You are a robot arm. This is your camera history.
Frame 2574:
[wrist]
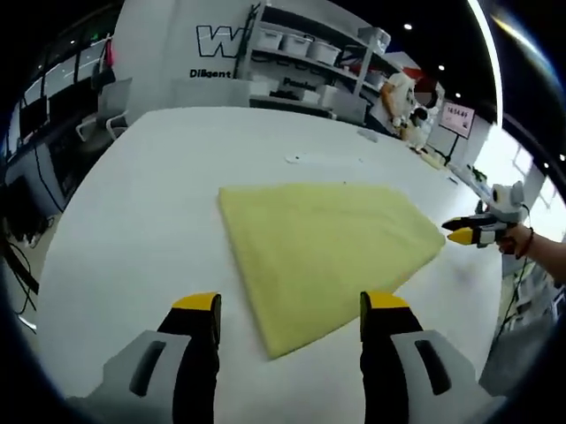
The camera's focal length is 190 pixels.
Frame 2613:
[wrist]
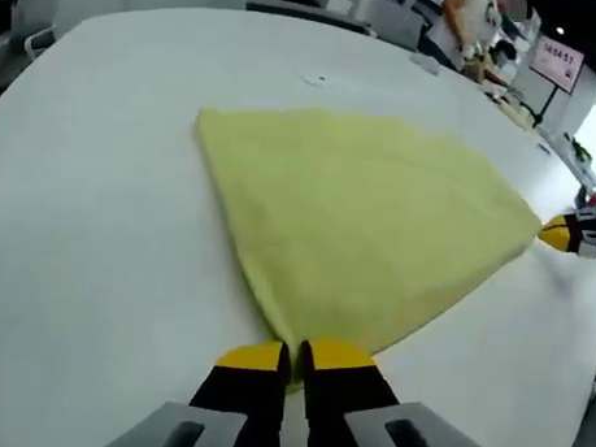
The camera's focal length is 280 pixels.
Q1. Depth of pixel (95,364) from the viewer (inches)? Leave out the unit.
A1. 3.6

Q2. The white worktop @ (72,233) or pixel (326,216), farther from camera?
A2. pixel (326,216)

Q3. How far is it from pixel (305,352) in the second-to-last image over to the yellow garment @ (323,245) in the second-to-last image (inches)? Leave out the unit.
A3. 5.0

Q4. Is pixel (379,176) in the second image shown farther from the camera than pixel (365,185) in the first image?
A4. no

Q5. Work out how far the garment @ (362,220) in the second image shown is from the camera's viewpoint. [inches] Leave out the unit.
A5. 7.5

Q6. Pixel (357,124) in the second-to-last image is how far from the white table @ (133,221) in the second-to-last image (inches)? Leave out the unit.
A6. 107.9

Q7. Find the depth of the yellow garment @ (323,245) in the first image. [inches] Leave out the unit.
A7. 8.7

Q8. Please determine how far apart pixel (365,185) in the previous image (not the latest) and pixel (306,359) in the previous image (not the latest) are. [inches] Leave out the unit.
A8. 14.0

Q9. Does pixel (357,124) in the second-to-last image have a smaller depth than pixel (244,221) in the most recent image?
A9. no

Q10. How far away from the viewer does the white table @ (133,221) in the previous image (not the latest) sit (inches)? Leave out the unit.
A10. 7.1

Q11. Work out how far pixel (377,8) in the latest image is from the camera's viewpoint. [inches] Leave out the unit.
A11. 68.1

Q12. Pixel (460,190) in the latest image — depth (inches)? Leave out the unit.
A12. 10.4

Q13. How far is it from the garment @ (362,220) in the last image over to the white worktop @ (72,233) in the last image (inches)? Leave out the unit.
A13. 7.6

